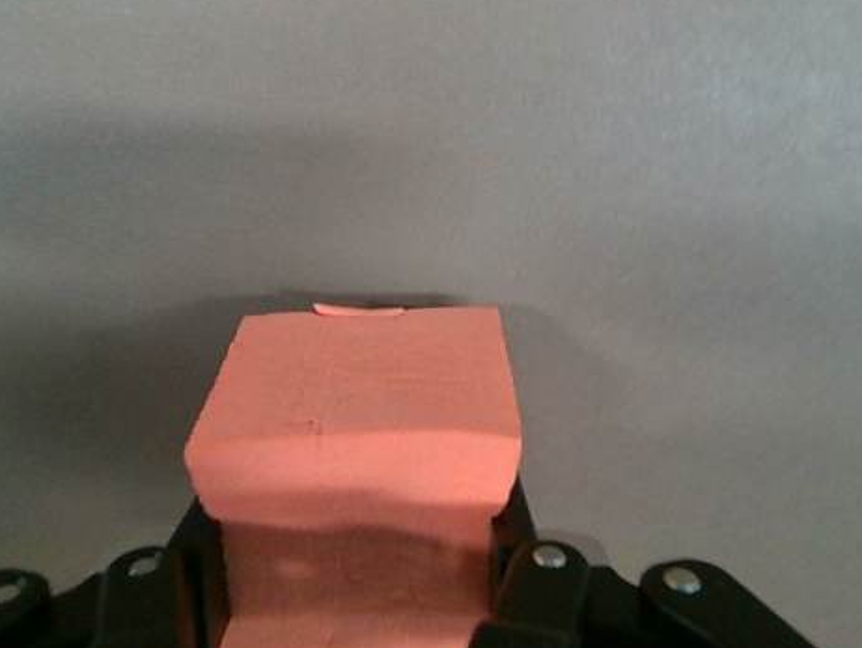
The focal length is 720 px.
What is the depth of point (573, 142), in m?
0.185
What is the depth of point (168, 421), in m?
0.199
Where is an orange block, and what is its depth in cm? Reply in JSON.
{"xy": [353, 454], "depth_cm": 12.8}
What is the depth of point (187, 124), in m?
0.188
